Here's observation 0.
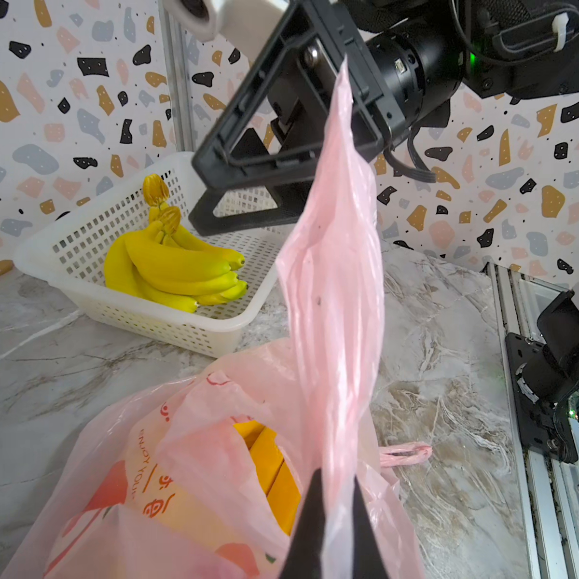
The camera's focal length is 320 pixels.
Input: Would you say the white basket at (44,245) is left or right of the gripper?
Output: left
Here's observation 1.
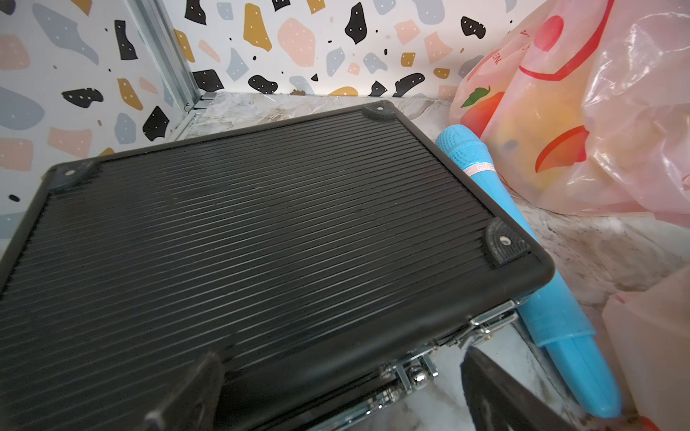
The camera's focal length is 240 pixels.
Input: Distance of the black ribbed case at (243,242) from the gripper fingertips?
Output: 3.3 inches
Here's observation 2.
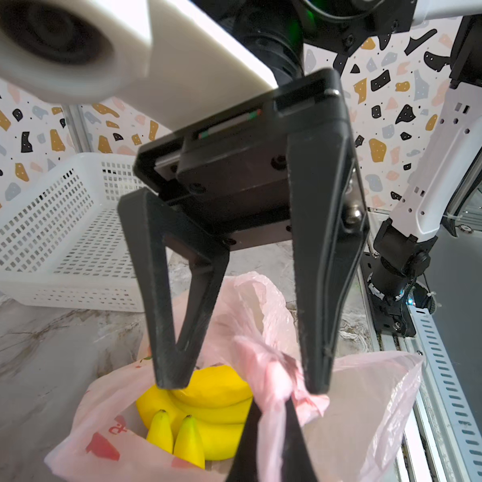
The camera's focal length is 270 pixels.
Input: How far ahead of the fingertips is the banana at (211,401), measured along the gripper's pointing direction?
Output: 4.8 inches
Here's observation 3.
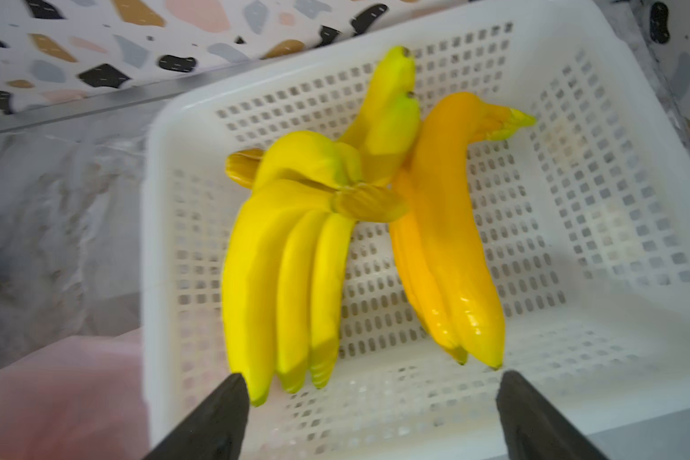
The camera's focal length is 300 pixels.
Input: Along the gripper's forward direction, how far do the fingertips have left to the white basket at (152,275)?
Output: 4.0 inches
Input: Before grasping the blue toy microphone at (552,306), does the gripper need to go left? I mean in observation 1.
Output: no
